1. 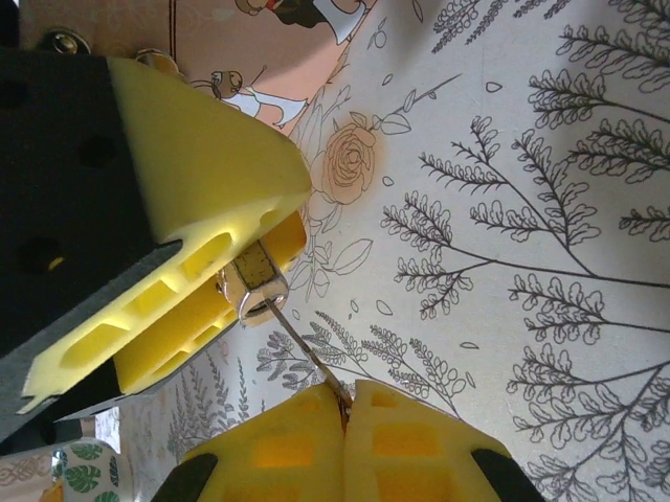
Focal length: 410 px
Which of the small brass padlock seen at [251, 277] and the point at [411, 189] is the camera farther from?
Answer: The point at [411, 189]
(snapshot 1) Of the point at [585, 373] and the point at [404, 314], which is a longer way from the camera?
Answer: The point at [404, 314]
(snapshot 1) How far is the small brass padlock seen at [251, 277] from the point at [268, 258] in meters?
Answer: Approximately 0.005 m
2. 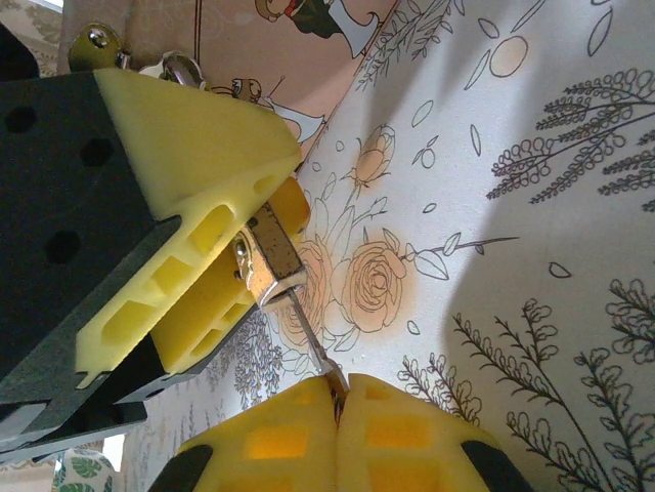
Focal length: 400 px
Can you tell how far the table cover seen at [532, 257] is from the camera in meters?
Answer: Approximately 0.076 m
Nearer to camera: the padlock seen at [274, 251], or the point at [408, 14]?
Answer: The padlock seen at [274, 251]
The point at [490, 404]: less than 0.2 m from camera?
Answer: Yes
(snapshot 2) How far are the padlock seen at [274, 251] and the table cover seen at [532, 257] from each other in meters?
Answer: Approximately 0.055 m
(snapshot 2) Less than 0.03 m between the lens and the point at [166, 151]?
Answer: No
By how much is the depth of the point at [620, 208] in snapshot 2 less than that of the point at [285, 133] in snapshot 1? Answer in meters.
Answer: 0.097 m
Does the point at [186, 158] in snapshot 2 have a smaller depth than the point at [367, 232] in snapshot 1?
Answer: Yes
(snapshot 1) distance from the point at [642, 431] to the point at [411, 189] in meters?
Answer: Approximately 0.072 m
